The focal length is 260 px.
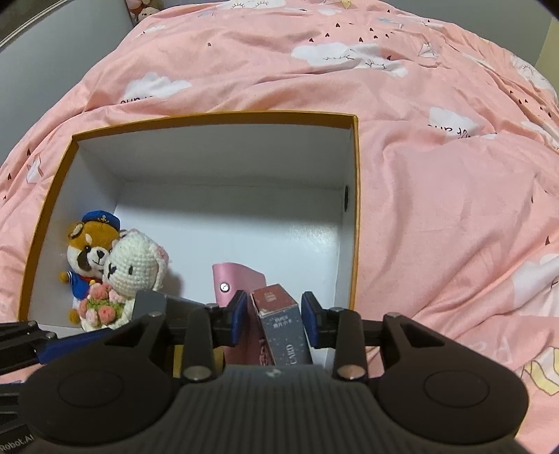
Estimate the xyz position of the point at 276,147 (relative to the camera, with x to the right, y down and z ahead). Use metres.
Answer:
(0.001, -0.074, 0.212)

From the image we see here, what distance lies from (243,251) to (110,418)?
218 mm

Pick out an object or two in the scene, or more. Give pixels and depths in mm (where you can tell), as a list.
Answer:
- dark photo card box (282, 328): 111 mm
- pink case (237, 279)

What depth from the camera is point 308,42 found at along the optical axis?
1.335ft

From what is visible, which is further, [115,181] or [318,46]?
[318,46]

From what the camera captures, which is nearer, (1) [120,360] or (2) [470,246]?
(1) [120,360]

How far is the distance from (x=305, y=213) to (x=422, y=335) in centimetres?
19.9

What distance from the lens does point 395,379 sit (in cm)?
5.1

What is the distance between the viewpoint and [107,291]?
0.201m

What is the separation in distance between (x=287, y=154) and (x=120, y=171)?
8.24 inches

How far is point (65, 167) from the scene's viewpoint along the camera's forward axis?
207 mm

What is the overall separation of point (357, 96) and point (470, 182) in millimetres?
201

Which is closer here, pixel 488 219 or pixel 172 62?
pixel 488 219

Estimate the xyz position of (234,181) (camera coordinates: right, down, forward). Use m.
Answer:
(-0.044, -0.058, 0.272)

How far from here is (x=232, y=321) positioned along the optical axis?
0.311 ft

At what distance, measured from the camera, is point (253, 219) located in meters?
0.265

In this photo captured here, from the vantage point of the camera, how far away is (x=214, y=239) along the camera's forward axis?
0.848ft

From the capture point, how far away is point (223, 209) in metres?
0.271
